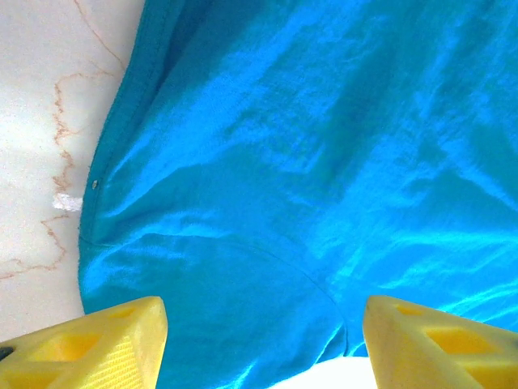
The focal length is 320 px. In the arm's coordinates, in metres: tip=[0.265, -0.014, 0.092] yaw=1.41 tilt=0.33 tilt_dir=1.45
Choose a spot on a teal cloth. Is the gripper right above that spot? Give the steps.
Teal cloth: pixel (304, 158)
Spot straight below the gripper: (216, 209)
Error right in the image ≈ 0.046 m
Error up in the image ≈ 0.020 m
Image right, in the arm's axes = (cos(yaw), sin(yaw)) = (cos(1.41), sin(1.41)) = (0.160, 0.987)
Image up, in the arm's axes = (-sin(yaw), cos(yaw)) = (-0.987, 0.160)
Move = error right × image right + error up × image up = 0.046 × (0.160, 0.987) + 0.020 × (-0.987, 0.160) = (-0.012, 0.049) m
Goal = tip + move = (0.265, -0.014) + (-0.012, 0.049) = (0.253, 0.035) m
Length of the move = √((-0.012)² + 0.049²) = 0.050 m
Lined up (within 0.02 m)? 0.050 ≥ 0.02, so no
